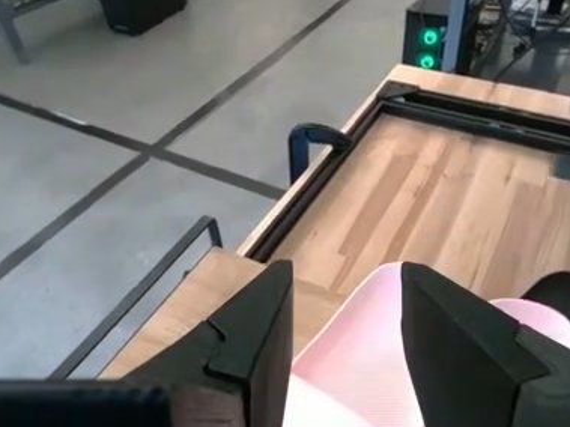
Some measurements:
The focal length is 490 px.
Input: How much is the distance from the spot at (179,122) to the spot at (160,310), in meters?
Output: 2.27 metres
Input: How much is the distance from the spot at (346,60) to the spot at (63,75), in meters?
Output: 1.72 metres
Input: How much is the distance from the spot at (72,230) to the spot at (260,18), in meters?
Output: 2.19 metres
